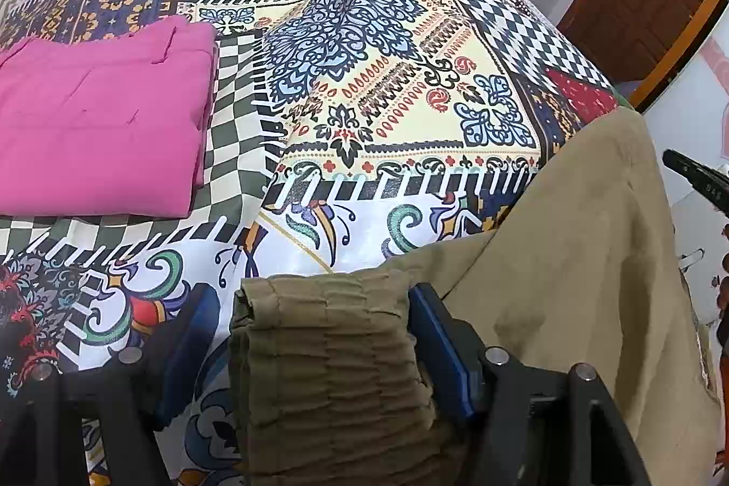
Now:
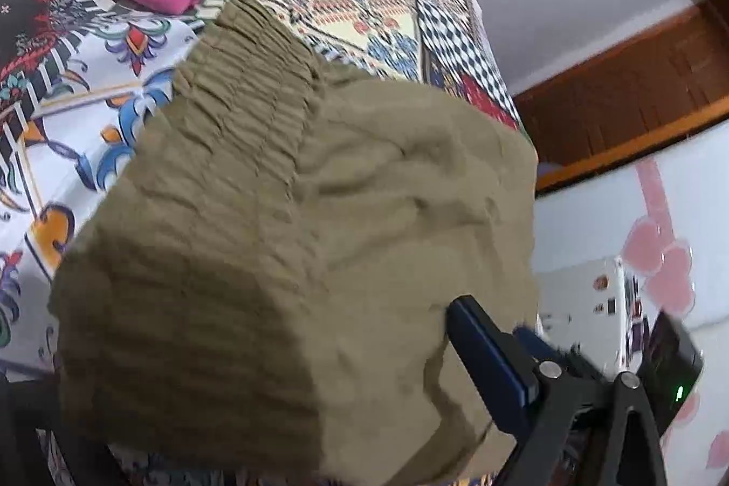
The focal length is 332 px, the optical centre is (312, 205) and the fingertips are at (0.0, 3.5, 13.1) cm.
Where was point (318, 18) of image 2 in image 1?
[378, 125]
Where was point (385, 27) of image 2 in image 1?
[463, 78]
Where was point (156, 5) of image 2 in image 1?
[149, 212]
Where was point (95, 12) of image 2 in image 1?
[78, 261]
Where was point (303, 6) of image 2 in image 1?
[351, 124]
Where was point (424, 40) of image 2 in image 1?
[505, 64]
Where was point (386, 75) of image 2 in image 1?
[501, 164]
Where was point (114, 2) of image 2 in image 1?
[96, 227]
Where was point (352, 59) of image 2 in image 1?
[454, 171]
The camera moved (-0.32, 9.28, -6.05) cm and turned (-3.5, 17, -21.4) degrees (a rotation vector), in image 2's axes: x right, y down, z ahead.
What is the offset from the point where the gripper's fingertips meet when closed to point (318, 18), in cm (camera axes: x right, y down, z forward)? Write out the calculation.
In image 1: (378, 125)
Lens distortion: too large to triangulate
Depth ~ 21.1 cm
Right of the camera ~ 0.4 cm
Down from the camera ~ -13.4 cm
From the fingertips = (right, down, depth) - fingertips = (0.4, -13.4, 21.1) - (0.0, 3.5, 13.1) = (0.4, -16.9, 8.0) cm
Between the fingers? no
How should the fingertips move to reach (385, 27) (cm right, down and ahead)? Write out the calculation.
In image 1: (463, 78)
Lens distortion: too large to triangulate
Depth ~ 24.7 cm
Right of the camera ~ 6.1 cm
Down from the camera ~ -15.0 cm
From the fingertips = (right, down, depth) - fingertips = (6.1, -15.0, 24.7) - (0.0, 3.5, 13.1) = (6.1, -18.5, 11.6) cm
Between the fingers? no
